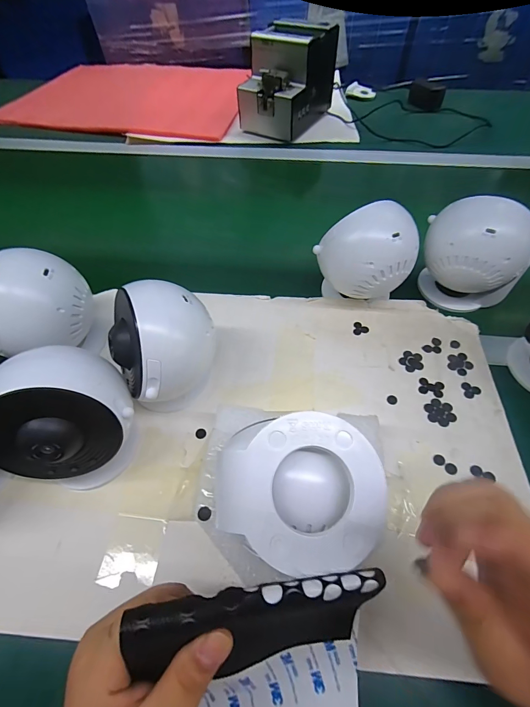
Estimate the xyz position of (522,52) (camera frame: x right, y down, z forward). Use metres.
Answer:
(0.651, -0.760, 0.846)

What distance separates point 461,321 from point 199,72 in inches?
39.47

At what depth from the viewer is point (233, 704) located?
0.695 feet

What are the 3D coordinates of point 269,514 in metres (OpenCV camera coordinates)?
(0.003, 0.087, 0.182)

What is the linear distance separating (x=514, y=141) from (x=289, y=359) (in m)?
0.992

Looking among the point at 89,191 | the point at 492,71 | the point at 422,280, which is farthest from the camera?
the point at 89,191

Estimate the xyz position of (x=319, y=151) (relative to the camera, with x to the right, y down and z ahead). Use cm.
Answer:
(11.2, -41.7, 69.1)

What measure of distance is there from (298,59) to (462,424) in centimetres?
68.2

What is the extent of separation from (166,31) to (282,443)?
1148mm

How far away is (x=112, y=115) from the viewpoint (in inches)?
32.29

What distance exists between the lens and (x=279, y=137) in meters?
0.674

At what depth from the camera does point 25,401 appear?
0.233 metres

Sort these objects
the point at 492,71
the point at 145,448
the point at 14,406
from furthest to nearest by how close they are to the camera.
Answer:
the point at 492,71
the point at 145,448
the point at 14,406

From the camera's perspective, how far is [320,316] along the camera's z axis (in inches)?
16.14

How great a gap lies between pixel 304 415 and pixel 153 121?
91.4cm

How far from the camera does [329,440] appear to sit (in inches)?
7.74

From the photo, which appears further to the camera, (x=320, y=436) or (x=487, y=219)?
(x=487, y=219)

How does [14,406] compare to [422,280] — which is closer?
[14,406]

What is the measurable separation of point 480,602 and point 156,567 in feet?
0.757

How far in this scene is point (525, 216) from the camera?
0.346 metres

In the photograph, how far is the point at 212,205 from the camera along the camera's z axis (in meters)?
1.179

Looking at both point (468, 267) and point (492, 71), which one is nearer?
point (468, 267)

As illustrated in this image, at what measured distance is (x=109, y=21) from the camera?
86.2cm
